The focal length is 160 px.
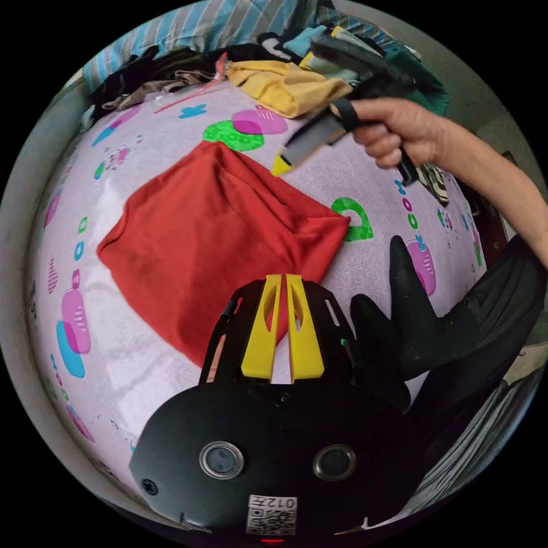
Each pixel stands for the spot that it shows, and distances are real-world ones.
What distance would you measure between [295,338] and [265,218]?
0.16m

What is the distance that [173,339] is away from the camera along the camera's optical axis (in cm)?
16.8

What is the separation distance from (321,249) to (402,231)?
0.717 feet

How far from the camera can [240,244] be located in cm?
18.2

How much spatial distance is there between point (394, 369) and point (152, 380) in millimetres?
339

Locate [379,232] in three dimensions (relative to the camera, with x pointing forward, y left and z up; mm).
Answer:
(250, -187, 83)

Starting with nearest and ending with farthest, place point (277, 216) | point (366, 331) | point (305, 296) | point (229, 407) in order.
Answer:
point (229, 407), point (305, 296), point (366, 331), point (277, 216)

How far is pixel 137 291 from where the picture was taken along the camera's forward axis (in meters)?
0.17

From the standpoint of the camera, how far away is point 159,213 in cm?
17.5

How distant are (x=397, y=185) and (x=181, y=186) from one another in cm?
45.3

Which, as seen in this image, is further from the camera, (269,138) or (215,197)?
(269,138)

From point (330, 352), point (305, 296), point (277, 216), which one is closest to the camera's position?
point (330, 352)

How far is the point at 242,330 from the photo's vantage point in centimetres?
7.9

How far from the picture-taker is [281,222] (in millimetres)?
197

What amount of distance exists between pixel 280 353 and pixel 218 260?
0.14m

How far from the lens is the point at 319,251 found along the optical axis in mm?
204

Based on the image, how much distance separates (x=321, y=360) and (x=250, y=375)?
0.104 feet

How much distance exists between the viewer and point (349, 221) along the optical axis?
213mm

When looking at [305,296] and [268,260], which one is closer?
[305,296]

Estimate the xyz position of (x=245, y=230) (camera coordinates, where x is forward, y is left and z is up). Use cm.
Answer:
(18.5, 3.8, 5.7)

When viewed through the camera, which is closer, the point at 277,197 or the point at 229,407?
the point at 229,407

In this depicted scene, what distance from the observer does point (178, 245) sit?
0.17 meters

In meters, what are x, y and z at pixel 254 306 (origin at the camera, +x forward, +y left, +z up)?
(0.093, 0.013, -0.017)
